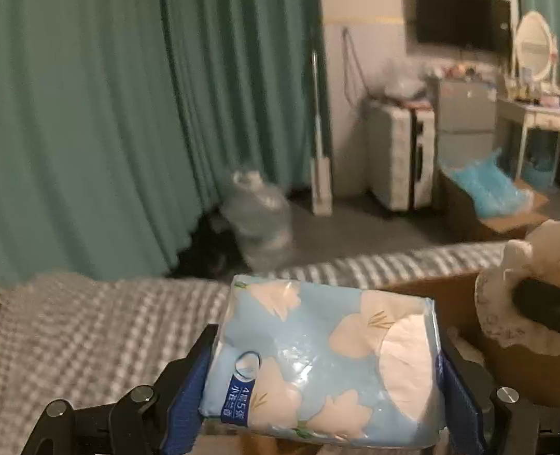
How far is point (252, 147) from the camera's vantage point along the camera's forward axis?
200.4 centimetres

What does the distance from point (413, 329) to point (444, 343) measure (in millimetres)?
12

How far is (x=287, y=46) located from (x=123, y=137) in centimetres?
113.0

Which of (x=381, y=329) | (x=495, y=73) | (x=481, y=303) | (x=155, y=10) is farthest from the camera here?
(x=495, y=73)

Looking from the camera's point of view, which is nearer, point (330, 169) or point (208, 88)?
point (208, 88)

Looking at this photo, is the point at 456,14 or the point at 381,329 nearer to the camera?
the point at 381,329

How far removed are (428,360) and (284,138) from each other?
201.1 cm

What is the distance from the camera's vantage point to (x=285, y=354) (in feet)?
0.290

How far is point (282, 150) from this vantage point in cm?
202.6

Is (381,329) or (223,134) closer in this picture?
(381,329)

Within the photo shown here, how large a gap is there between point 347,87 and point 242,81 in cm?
63.9

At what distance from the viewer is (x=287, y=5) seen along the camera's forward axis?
1589 millimetres

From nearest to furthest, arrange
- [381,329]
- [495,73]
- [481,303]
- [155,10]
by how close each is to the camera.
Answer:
[381,329], [481,303], [155,10], [495,73]

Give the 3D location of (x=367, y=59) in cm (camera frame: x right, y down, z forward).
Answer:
(49.3, -102.7, 169.4)

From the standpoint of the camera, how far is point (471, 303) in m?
0.228

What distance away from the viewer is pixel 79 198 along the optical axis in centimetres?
86.8

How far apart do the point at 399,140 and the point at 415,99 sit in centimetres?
25.1

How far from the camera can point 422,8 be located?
1455 millimetres

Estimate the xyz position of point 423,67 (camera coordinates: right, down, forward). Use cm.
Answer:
(80.4, -95.9, 157.6)

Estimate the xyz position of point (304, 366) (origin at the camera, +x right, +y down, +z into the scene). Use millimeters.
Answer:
(6, 40, 86)

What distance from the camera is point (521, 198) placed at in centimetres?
123.2

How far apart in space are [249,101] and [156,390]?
78.54 inches

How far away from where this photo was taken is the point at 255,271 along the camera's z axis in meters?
1.540
